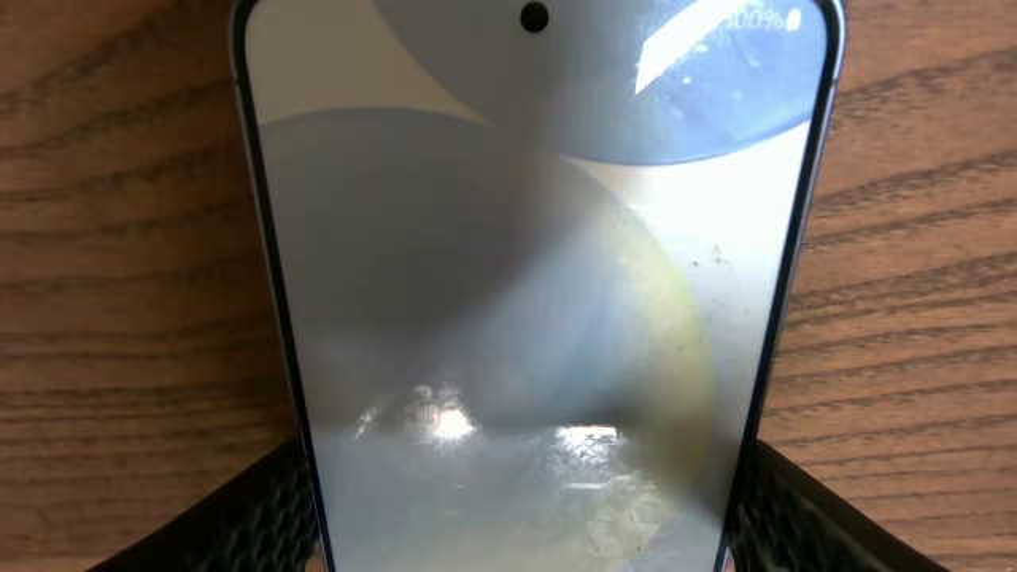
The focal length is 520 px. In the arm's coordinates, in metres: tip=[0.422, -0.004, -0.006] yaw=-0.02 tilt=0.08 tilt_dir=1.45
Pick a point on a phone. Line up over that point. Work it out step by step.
Phone: at (533, 320)
Where the gripper would land: (504, 469)
Offset right in the image ≈ 0.004 m
Offset up in the image ≈ 0.036 m
Image right, in the arm's axes = (cos(yaw), sin(yaw)) = (cos(-0.02), sin(-0.02)) = (1.000, -0.020)
Image up, in the arm's axes = (-sin(yaw), cos(yaw)) = (0.020, 1.000)
Move = offset right * image right + offset up * image up = 0.004 * (1.000, -0.020) + 0.036 * (0.020, 1.000) = (0.005, 0.036) m
New position = tip + move = (0.422, -0.004) + (0.005, 0.036) = (0.427, 0.032) m
Distance to move = sqrt(0.005^2 + 0.036^2) = 0.036 m
Lined up to begin with (within 0.02 m)? 0.036 >= 0.02, so no
